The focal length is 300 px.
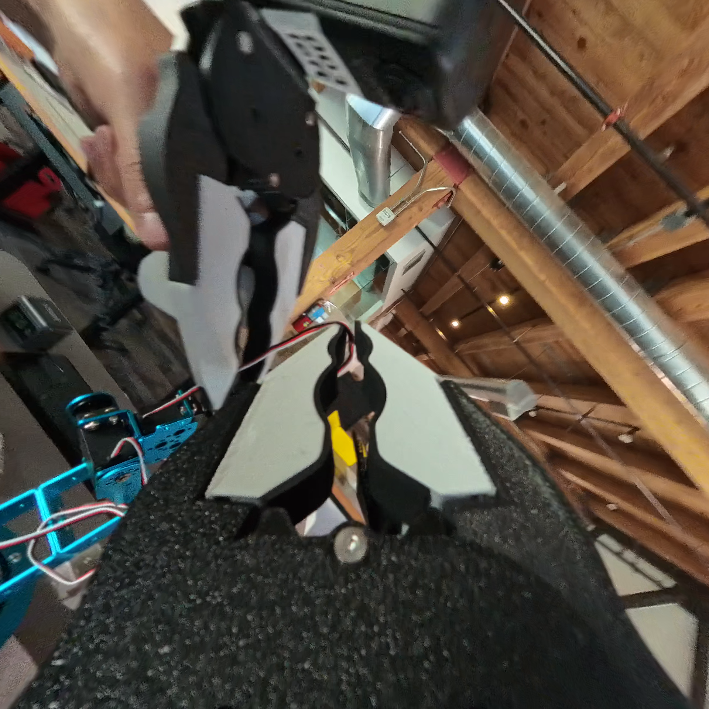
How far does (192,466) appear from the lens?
0.227 feet

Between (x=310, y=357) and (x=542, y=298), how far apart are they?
3151 millimetres

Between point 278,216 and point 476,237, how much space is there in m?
4.552

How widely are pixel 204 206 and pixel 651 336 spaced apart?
289.3 cm

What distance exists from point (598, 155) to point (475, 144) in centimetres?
78.0

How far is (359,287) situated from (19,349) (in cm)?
401.7

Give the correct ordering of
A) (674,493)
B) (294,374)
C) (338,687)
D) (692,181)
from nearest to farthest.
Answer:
(338,687), (294,374), (692,181), (674,493)

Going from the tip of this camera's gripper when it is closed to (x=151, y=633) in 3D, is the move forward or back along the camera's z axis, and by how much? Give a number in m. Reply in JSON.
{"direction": "back", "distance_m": 0.110}

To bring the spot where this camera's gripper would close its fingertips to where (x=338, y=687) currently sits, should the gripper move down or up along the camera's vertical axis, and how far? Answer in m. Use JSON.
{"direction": "down", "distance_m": 0.057}

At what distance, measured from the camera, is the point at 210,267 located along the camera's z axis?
119 mm

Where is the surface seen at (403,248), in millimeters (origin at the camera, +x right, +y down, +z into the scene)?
(668, -1460, 4092)

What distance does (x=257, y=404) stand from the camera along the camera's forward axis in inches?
3.41

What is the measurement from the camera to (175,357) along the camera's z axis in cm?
242.9

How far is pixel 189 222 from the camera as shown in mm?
108

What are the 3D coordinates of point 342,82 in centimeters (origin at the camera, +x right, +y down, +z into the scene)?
(-0.5, -11.4, 12.5)

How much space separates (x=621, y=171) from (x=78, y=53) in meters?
3.081

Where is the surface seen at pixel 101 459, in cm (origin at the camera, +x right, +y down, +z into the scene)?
(-14.9, 6.2, 17.5)

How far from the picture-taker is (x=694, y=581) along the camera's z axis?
491.5cm

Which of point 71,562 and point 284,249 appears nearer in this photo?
point 284,249

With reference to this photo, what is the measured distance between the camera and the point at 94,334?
1621mm

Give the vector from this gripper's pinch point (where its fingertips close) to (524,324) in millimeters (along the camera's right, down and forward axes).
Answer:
(2452, -413, 4136)

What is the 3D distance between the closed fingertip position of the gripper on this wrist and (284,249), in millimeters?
53

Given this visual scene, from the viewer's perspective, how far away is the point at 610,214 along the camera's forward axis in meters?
2.393

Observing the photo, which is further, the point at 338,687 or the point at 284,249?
the point at 284,249

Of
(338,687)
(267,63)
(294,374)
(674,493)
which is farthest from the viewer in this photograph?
(674,493)

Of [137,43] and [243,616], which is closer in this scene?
[243,616]

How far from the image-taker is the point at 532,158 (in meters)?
2.598
